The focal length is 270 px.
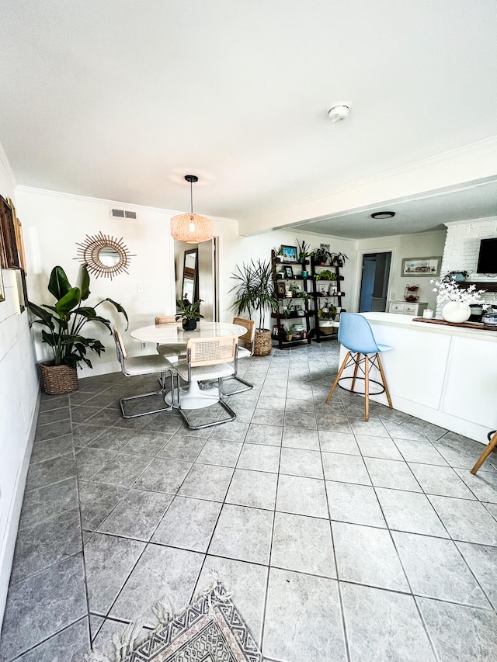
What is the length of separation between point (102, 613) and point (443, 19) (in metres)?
2.63

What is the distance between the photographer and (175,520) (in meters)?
1.47

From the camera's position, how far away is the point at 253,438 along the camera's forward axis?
224 cm

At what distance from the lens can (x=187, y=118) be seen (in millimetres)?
1694

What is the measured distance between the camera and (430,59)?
48.2 inches

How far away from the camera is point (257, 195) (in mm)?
3213

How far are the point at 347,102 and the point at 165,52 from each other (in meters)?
0.97

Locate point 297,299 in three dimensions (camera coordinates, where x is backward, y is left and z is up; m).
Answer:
(-5.59, -1.00, 0.65)

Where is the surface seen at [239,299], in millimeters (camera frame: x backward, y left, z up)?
(-4797, 157, 547)

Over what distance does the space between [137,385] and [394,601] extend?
300 centimetres

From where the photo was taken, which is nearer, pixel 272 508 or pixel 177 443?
pixel 272 508

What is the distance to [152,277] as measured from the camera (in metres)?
3.96

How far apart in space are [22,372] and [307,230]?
4850mm

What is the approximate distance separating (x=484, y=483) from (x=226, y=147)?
114 inches

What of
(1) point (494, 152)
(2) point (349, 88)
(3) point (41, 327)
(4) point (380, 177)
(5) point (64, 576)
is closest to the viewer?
(5) point (64, 576)

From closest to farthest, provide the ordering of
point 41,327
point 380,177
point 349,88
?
point 349,88
point 380,177
point 41,327

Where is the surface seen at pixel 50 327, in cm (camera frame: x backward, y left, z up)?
(-298, 217, 4)

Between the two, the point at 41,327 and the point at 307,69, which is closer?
the point at 307,69

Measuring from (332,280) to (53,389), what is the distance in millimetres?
5364

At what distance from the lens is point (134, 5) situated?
39.6 inches

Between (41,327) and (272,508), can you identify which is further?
(41,327)

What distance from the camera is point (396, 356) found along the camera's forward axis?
2.70 m

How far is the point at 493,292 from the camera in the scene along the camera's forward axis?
4195 mm
